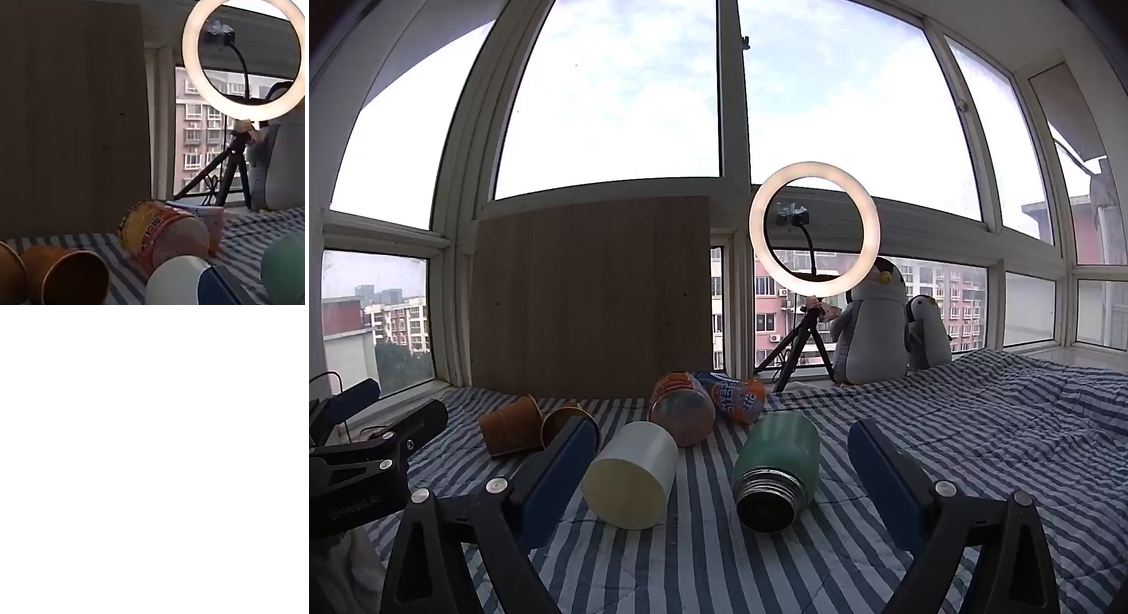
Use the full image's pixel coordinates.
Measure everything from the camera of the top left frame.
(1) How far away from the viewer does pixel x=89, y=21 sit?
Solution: 58.1 centimeters
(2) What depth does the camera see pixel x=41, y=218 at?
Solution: 53.3 centimeters
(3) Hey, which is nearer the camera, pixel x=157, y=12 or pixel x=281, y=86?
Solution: Pixel x=157, y=12
